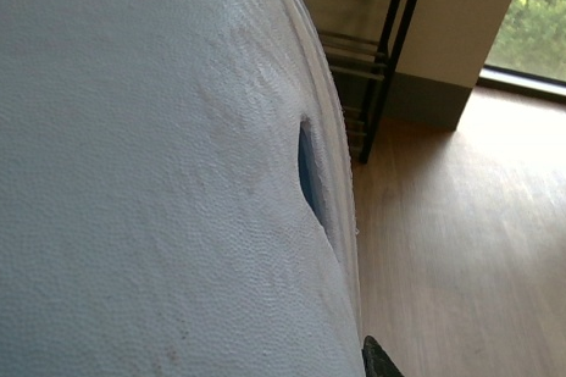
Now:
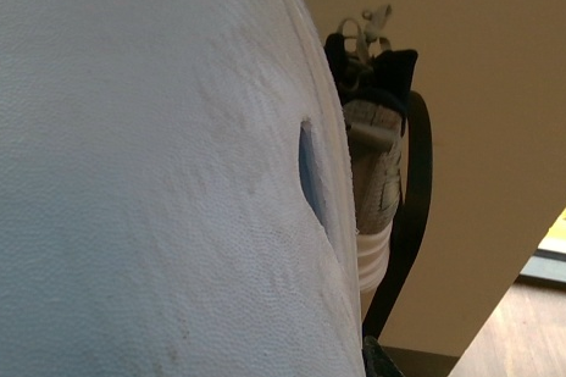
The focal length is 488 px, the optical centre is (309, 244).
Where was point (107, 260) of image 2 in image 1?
moved
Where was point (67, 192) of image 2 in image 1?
moved
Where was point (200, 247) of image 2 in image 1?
moved
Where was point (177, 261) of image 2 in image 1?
moved
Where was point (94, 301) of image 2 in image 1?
moved
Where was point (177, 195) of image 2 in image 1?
moved
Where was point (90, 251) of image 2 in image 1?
moved
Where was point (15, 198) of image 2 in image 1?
moved
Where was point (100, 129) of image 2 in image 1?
moved
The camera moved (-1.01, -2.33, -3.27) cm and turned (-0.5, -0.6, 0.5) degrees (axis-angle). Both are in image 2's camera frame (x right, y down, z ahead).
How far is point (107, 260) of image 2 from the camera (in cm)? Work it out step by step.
Same point in image 1: it moved, so can't triangulate
Depth by eye ≈ 6.0 cm
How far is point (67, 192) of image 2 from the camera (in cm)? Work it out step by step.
Same point in image 1: it moved, so can't triangulate
Depth by eye ≈ 6.2 cm
